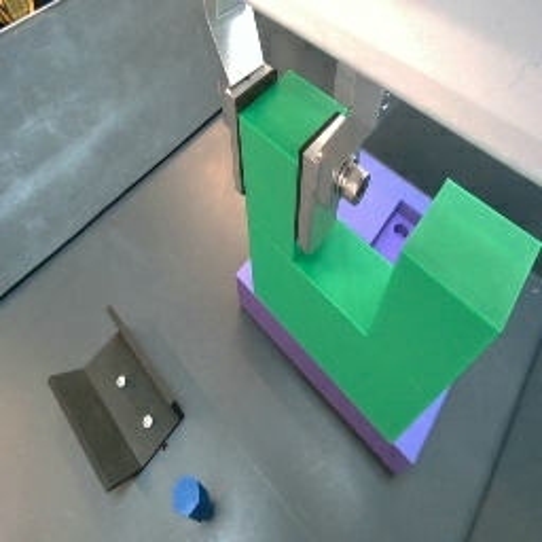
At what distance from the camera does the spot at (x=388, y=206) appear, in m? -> 0.422 meters
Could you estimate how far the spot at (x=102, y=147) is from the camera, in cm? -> 49.0 centimeters
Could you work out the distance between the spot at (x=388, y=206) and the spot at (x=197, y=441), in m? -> 0.314 meters
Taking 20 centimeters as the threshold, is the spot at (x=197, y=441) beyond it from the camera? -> yes
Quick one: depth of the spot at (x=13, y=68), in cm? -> 43.1 centimeters
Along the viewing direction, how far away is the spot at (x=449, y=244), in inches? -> 3.8 inches
